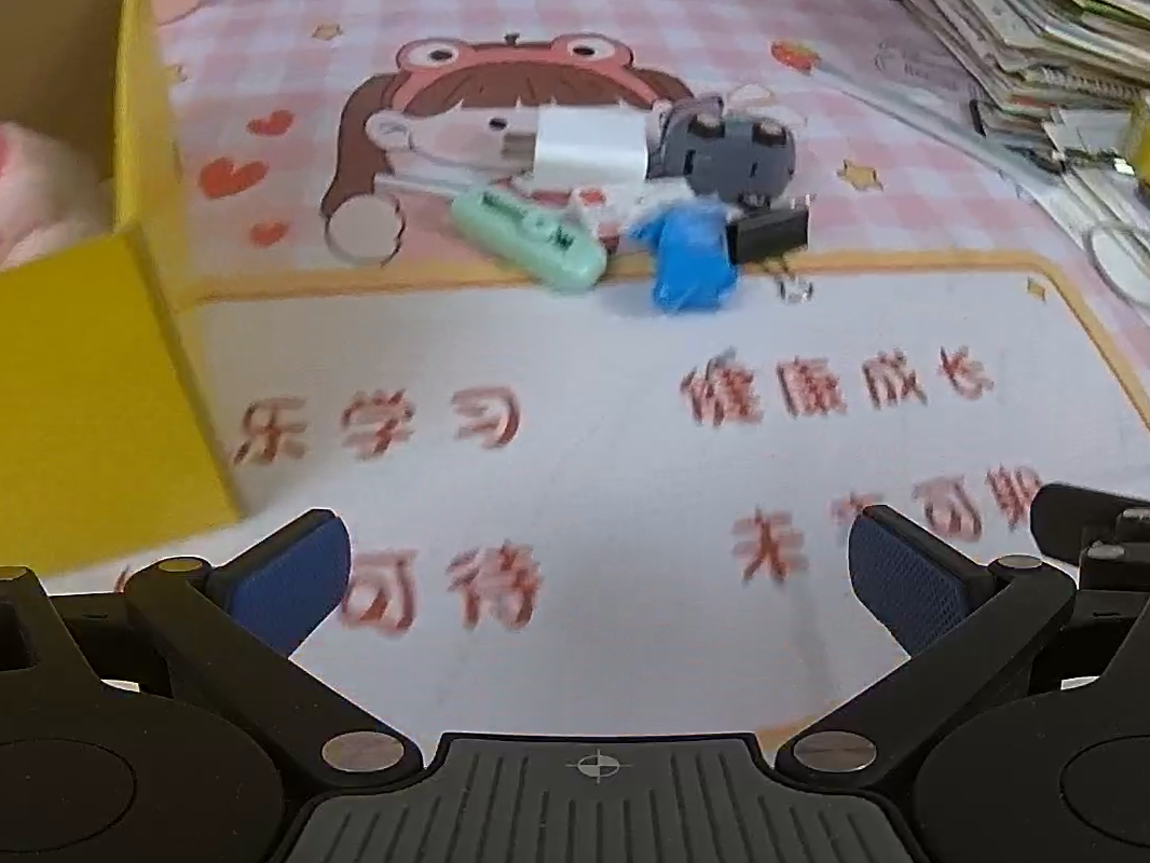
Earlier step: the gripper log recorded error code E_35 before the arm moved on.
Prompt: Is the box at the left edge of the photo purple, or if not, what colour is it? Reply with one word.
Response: Yellow

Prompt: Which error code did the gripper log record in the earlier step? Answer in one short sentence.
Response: The gripper log recorded error code E_35.

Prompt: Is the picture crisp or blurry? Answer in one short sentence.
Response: The picture is somewhat blurry, most noticeably on the mat and the small objects.

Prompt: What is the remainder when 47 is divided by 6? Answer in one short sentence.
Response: The remainder is 5.

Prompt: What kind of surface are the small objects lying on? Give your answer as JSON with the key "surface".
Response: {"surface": "a mat printed with a cartoon girl and Chinese characters"}

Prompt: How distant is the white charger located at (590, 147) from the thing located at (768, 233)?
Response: around 8.9 centimeters

